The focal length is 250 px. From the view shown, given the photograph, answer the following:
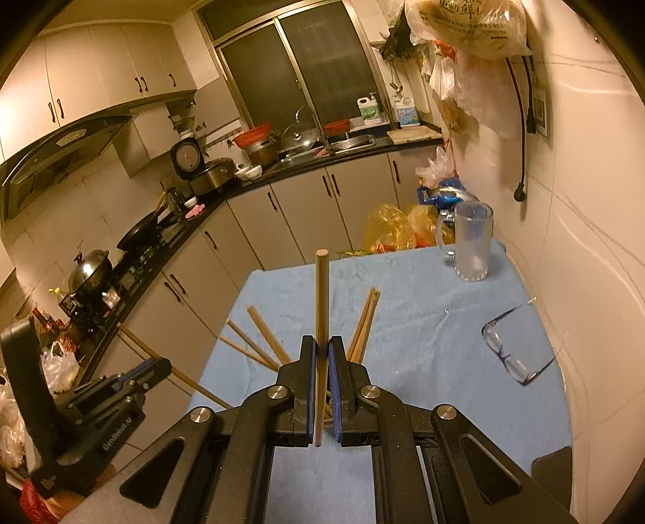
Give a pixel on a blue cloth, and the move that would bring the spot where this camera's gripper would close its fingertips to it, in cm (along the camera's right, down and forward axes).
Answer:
(423, 323), offset (19.4, 4.6, 29.5)

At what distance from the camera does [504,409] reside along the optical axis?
0.251 metres

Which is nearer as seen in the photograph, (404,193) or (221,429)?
(221,429)

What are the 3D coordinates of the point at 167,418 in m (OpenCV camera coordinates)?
(-0.707, 0.657, 0.863)

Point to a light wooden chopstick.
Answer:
[321, 298]

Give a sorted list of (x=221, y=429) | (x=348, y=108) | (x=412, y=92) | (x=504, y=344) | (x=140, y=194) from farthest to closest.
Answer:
(x=348, y=108) → (x=140, y=194) → (x=412, y=92) → (x=504, y=344) → (x=221, y=429)

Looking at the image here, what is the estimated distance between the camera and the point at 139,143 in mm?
1081

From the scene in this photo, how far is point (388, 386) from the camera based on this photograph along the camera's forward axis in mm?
358

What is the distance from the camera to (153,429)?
767 millimetres

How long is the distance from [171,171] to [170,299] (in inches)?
48.76

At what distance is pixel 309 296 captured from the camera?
581 millimetres

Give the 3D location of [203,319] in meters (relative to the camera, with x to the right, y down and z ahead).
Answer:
(-0.635, 0.226, 1.252)

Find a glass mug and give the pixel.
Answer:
(472, 246)

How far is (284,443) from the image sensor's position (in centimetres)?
6.5

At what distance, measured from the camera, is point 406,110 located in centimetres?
130.5

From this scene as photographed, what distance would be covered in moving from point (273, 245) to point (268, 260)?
0.517 feet

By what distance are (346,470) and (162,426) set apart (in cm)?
101.8

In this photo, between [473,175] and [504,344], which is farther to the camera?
[473,175]

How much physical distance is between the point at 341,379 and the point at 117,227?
1.735 m

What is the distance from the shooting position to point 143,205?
1385 millimetres
